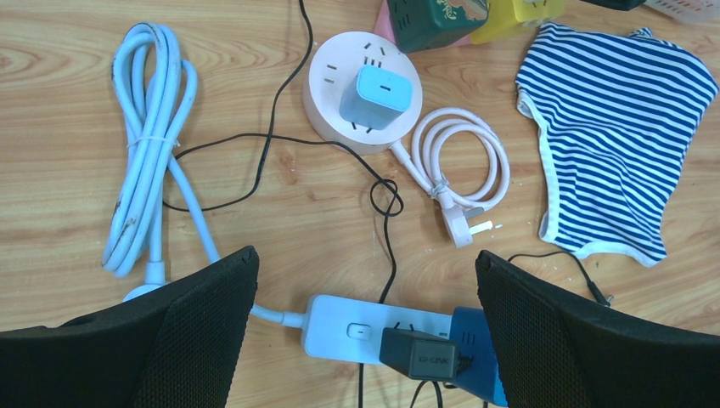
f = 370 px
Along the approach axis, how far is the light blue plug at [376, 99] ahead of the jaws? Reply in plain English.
The gripper's remaining advance to be level with the light blue plug at [376, 99] is 14.2 centimeters.
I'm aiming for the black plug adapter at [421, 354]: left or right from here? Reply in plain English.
For alignment with the black plug adapter at [421, 354], the direction of travel is right.
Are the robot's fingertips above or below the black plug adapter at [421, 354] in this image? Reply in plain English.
In the image, the robot's fingertips are above the black plug adapter at [421, 354].
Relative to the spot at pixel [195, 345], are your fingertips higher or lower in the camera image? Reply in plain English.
The fingertips are higher in the camera image.
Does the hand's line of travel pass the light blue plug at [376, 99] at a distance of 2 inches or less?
Yep.
